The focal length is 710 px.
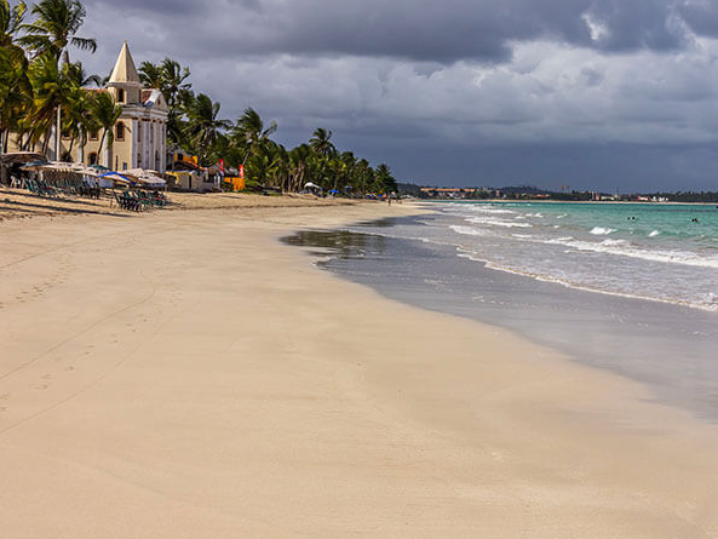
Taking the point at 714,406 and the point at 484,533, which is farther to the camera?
the point at 714,406

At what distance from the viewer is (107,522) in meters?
3.61

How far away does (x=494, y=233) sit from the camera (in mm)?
43432

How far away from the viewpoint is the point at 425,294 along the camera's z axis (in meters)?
13.4

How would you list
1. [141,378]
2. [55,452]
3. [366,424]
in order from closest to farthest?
1. [55,452]
2. [366,424]
3. [141,378]

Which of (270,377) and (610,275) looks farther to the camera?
(610,275)

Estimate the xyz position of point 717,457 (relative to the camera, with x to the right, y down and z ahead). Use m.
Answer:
(2.51, 1.31, 4.81)

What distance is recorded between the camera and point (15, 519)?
362cm

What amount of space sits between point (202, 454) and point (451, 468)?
159 cm

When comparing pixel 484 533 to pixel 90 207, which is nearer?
pixel 484 533

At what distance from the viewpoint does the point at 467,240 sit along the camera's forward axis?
34.1 m

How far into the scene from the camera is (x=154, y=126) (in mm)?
73751

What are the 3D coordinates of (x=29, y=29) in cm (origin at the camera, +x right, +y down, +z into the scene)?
(-2419, -1765, 5376)

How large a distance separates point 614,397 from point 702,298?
8.89 metres

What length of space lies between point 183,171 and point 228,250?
194ft

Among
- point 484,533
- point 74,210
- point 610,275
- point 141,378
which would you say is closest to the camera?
point 484,533

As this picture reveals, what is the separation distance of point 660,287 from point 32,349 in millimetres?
13301

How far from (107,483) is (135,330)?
4686 mm

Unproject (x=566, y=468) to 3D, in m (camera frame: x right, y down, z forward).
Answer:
(1.36, 1.30, 4.57)

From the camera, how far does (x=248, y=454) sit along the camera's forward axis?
4.64m

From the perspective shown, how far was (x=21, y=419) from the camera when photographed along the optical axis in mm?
5140

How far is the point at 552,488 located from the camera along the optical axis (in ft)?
13.8

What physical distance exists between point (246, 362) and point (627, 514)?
4292mm
